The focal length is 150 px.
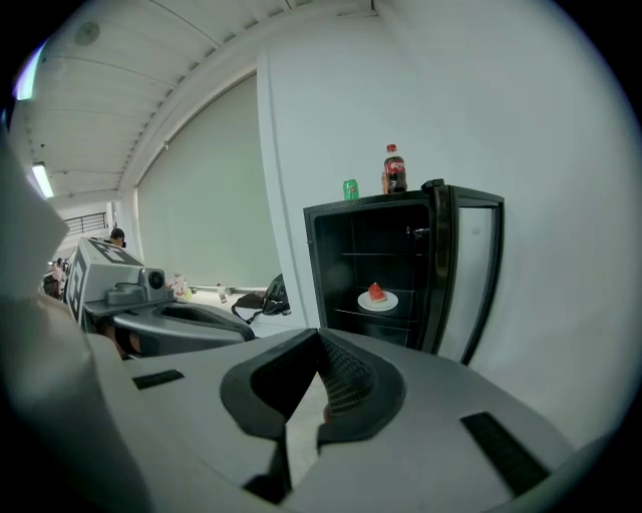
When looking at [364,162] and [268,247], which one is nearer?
[364,162]

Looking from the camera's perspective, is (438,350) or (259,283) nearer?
(438,350)

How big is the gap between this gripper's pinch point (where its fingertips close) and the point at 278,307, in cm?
105.8

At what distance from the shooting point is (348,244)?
68.9 centimetres

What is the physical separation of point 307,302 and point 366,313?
1.729 feet

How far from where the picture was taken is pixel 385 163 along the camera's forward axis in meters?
0.418

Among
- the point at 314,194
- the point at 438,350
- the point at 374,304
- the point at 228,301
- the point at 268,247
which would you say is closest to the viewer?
the point at 438,350

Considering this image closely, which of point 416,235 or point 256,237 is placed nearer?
point 416,235

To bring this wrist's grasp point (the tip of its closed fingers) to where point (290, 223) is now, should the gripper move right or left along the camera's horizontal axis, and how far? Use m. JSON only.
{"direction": "left", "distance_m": 0.171}

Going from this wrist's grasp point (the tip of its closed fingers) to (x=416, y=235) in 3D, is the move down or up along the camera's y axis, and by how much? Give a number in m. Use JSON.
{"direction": "up", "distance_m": 0.111}

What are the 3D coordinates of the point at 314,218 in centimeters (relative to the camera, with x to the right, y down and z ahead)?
(-1.6, -12.2, 48.3)

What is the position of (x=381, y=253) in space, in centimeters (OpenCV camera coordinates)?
(28.8, -1.2, 67.2)

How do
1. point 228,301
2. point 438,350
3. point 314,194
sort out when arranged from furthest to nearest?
point 228,301, point 314,194, point 438,350

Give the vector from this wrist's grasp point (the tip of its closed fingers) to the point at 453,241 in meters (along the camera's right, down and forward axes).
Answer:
(0.288, -0.084, 0.149)

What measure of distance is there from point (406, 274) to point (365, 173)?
1.696ft

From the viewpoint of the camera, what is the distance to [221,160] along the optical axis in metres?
1.013

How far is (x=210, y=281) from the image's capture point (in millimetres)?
1444

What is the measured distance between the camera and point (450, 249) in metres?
0.263

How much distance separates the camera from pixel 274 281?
1.064 m

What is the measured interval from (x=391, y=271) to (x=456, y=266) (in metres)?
0.413

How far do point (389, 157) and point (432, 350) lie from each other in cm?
58.7

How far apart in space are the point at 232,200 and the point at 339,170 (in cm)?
87.0

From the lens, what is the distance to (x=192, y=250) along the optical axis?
4.729 ft

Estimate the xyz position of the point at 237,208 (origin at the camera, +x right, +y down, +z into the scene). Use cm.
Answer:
(-64.0, -37.2, 107.1)

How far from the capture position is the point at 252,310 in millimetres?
1194

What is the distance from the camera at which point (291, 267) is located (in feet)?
3.190

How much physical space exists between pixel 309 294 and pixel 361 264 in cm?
41.9
